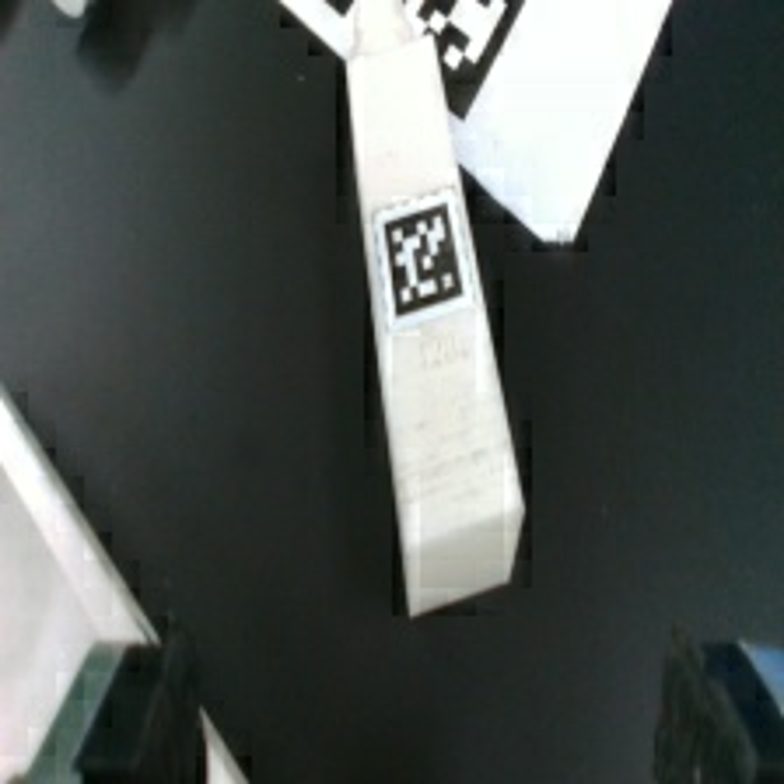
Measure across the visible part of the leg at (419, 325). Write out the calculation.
Real size ~ 3.0 cm
Opposite edges: (376, 331), (484, 318)
Size in the image = sqrt((484 - 376)**2 + (331 - 318)**2) = 109 px
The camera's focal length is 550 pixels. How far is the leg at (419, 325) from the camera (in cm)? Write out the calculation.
Depth = focal length * real size / size in the image = 550 * 3.0 / 109 = 15.1 cm
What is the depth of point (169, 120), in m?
0.222
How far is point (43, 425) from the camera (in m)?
0.184
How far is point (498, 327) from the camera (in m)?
0.188
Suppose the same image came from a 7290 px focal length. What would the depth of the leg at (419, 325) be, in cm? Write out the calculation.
Depth = focal length * real size / size in the image = 7290 * 3.0 / 109 = 200.6 cm
